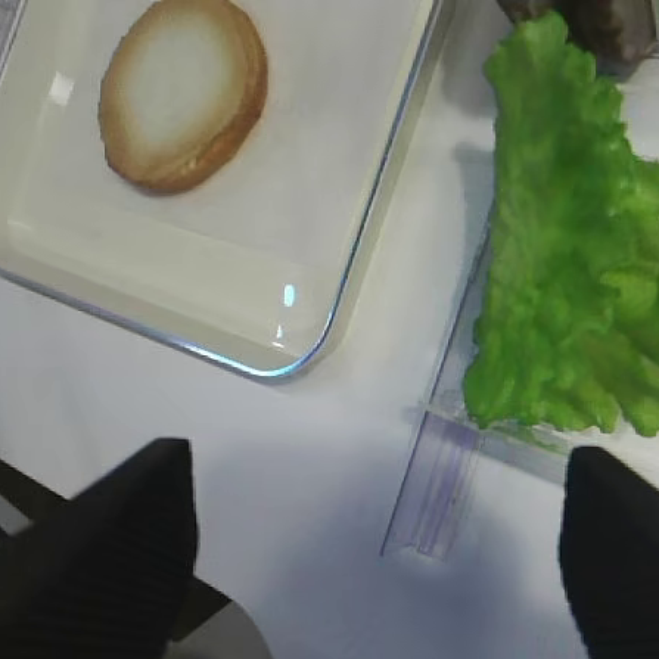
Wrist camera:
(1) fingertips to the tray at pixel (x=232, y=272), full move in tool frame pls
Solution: 0.071 m to the left / 0.029 m down / 0.216 m forward
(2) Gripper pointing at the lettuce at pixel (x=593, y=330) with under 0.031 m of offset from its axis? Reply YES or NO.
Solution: NO
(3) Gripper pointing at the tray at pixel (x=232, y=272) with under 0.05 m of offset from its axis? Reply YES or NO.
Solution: NO
